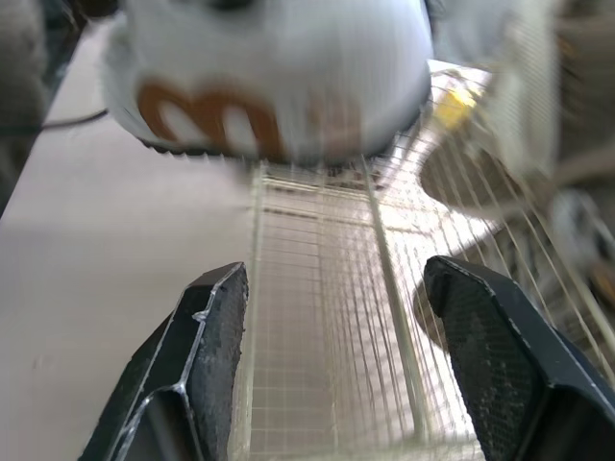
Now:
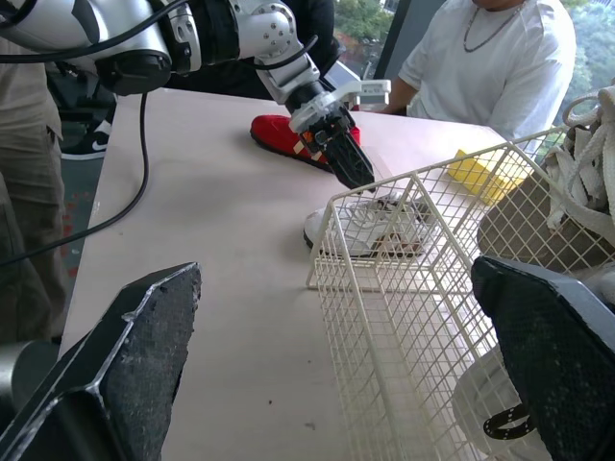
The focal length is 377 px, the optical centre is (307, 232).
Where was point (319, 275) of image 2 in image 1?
[263, 194]
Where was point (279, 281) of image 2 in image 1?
[223, 197]
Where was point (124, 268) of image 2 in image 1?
[71, 168]
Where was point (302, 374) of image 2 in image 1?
hidden
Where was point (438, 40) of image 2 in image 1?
out of view
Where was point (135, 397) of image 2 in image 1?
on the gripper
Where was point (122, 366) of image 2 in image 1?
on the gripper
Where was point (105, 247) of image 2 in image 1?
[55, 147]
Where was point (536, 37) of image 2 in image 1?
out of view
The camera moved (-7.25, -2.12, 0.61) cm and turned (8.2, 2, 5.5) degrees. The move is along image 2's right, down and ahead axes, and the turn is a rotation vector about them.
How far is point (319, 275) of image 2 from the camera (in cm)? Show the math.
Match in image 1: (263, 194)
Lens distortion: small
Without the rotation = (263, 194) rotated by (-8.2, -2, -5.5) degrees = (249, 253)
Disparity in x = 249 - 319 = -70 px
Pixels from centre = 249 - 307 = -58 px
Depth = (focal length * move right - pixels from centre * move ahead) / disparity = (377 * (-7.25) - (-58) * 0.61) / (-70) = (-2733.25 - (-35.38)) / (-70) = -2697.87 / (-70) = 38.5 cm
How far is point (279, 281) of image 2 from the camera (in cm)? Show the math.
Match in image 1: (223, 197)
Lens distortion: small
Without the rotation = (223, 197) rotated by (-8.2, -2, -5.5) degrees = (209, 260)
Disparity in x = 209 - 279 = -70 px
Pixels from centre = 209 - 307 = -98 px
Depth = (focal length * move right - pixels from centre * move ahead) / disparity = (377 * (-7.25) - (-98) * 0.61) / (-70) = (-2733.25 - (-59.78)) / (-70) = -2673.47 / (-70) = 38.2 cm
